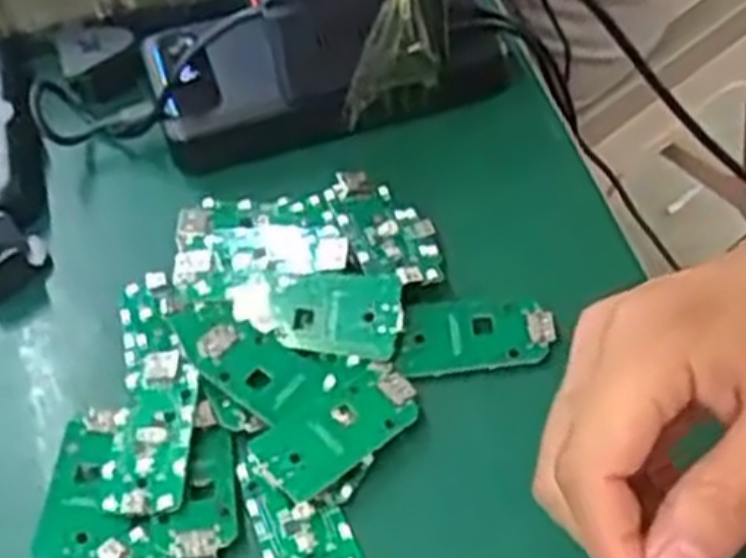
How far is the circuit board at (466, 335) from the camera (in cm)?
42.6
